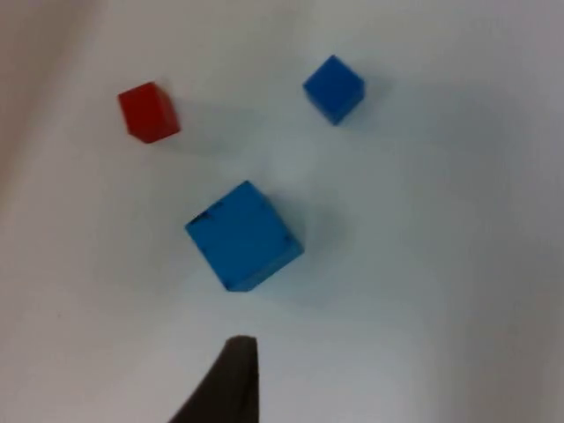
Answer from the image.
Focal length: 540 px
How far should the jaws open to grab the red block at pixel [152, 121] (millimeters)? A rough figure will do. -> 36 mm
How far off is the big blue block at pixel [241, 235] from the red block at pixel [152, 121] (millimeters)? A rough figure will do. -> 109 mm
